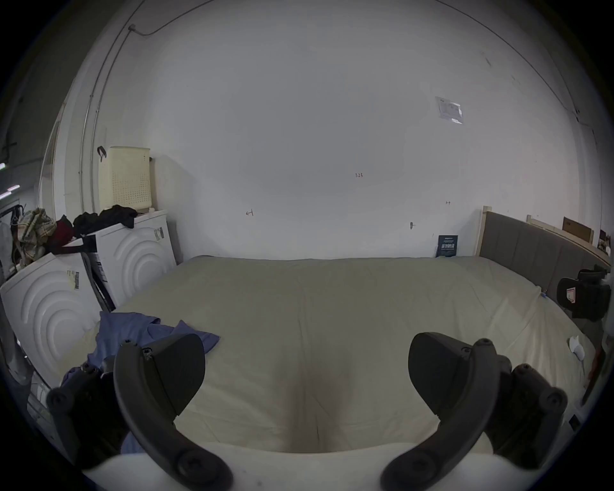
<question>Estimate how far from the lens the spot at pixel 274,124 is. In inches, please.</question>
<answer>34.2</answer>
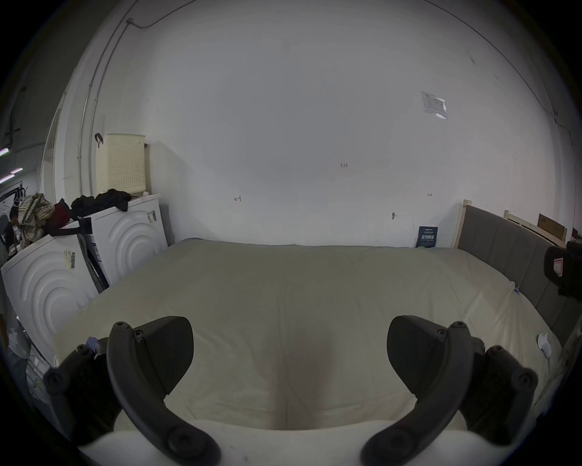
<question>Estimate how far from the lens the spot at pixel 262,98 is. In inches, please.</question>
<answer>31.9</answer>
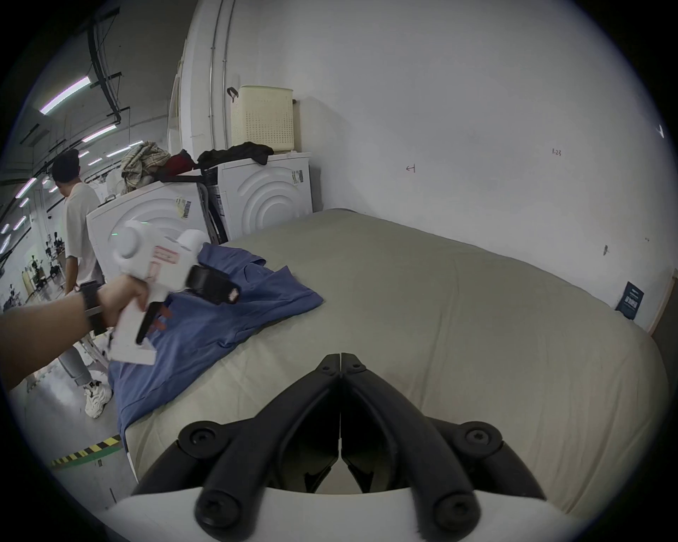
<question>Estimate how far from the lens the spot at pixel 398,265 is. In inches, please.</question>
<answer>21.5</answer>
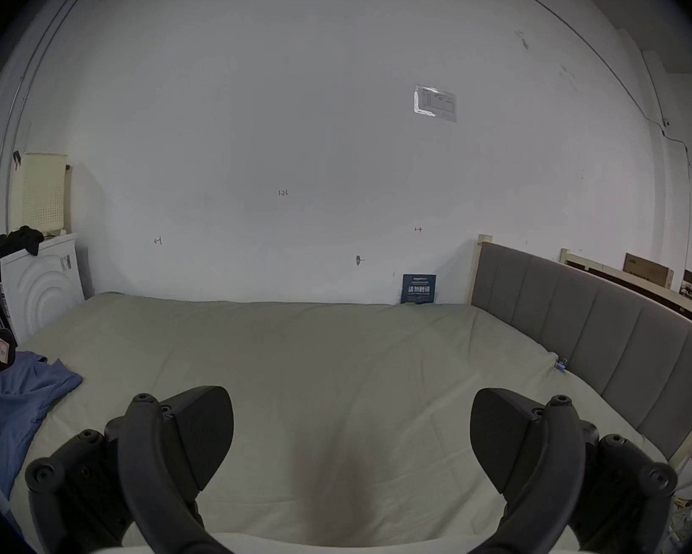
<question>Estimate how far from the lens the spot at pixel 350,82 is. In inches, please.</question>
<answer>32.8</answer>
